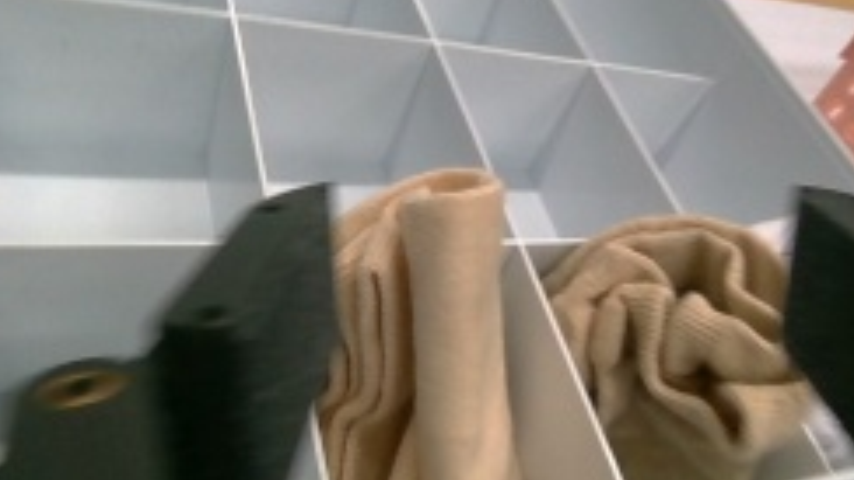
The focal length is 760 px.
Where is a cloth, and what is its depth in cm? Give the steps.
Pixel: (670, 289)
Edges: (639, 221), (747, 476)
Span in the image = √((747 - 639)² + (476 - 221)²) = 277 px
Physical span ≈ 6.5 cm
Distance from the camera = focal length · physical span / span in the image = 760 · 6.5 / 277 = 17.8 cm
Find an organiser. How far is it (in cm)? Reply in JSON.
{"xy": [117, 19], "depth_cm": 19.8}
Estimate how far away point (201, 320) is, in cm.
7.2
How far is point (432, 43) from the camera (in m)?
0.237
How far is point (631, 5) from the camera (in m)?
0.327
